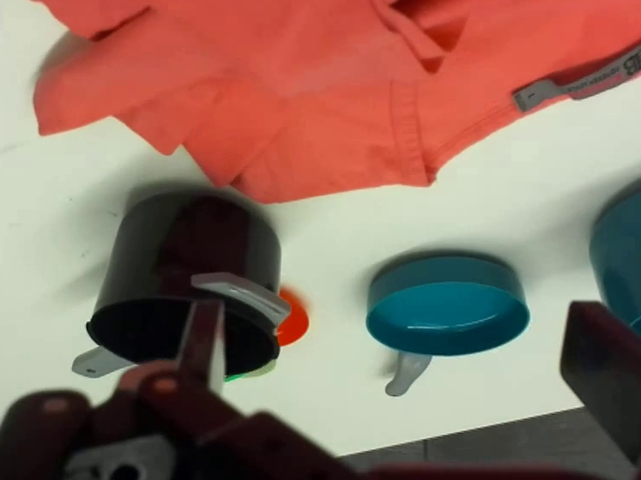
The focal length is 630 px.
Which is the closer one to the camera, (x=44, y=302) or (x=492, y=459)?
(x=44, y=302)

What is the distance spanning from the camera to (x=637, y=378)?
0.133 meters

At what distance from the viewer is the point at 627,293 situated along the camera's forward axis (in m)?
0.382

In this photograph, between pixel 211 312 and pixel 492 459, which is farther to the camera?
pixel 492 459

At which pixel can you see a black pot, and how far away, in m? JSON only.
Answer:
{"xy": [195, 253], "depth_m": 0.364}

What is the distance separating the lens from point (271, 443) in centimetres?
9.2

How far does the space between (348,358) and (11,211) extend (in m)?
0.337

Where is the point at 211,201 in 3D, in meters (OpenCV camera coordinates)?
(-0.069, -0.025, 0.394)

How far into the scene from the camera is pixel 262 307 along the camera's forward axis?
0.365 meters

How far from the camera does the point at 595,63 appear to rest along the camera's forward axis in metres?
0.323

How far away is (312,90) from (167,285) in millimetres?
133

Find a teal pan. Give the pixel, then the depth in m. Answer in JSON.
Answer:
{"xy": [444, 312], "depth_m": 0.525}

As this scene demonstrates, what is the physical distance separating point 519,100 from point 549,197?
3.88 inches

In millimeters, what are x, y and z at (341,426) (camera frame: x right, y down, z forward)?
(24, 229, 773)

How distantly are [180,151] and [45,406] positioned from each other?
0.288m

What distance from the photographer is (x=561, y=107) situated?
0.353 meters

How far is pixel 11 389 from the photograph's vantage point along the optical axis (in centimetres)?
68.6

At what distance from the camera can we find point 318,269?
48.3 cm

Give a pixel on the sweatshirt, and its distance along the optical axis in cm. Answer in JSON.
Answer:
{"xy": [274, 56], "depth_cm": 29.3}

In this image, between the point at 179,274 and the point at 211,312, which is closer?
the point at 211,312
